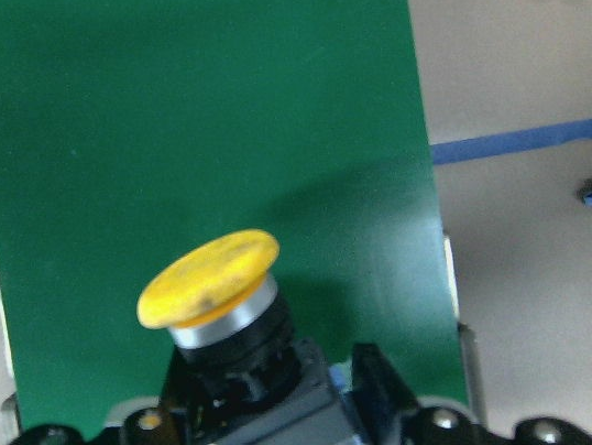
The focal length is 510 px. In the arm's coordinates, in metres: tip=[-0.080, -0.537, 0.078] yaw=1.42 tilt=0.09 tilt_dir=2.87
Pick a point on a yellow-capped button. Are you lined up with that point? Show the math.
Yellow-capped button: pixel (216, 277)
Spot straight below the gripper: (282, 365)
Gap right in the picture ≈ -0.019 m
Gap up in the picture ≈ 0.033 m
Picture right, in the arm's axes = (cos(yaw), sin(yaw)) = (cos(1.42), sin(1.42)) = (0.150, 0.989)
Picture up, in the arm's axes = (-sin(yaw), cos(yaw)) = (-0.989, 0.150)
Move = gap right × picture right + gap up × picture up = -0.019 × (0.150, 0.989) + 0.033 × (-0.989, 0.150) = (-0.035, -0.014) m
New position = tip + move = (-0.080, -0.537) + (-0.035, -0.014) = (-0.115, -0.551) m
Length of the move = √((-0.035)² + (-0.014)²) = 0.038 m
Lined up (within 0.02 m)? 0.038 ≥ 0.02, so no
